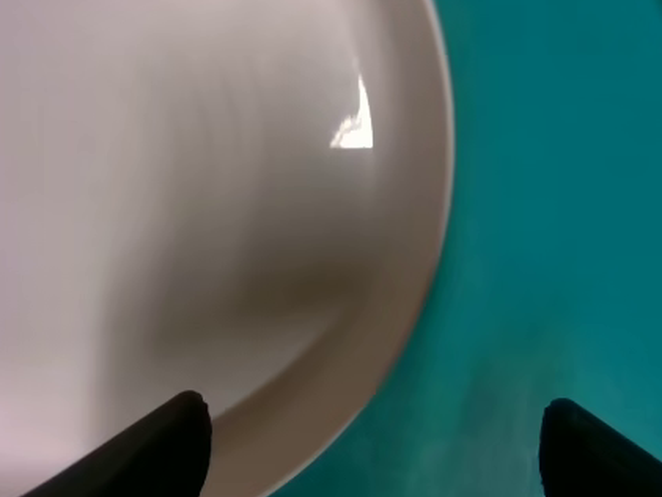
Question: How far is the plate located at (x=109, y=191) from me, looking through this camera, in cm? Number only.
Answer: 12.8

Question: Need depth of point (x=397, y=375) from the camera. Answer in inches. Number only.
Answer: 5.3

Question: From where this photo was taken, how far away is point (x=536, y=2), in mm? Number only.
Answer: 123

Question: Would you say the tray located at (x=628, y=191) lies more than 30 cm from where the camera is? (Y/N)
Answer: N

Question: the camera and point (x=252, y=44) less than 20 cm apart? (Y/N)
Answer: Y

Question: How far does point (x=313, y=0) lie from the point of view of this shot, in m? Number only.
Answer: 0.120

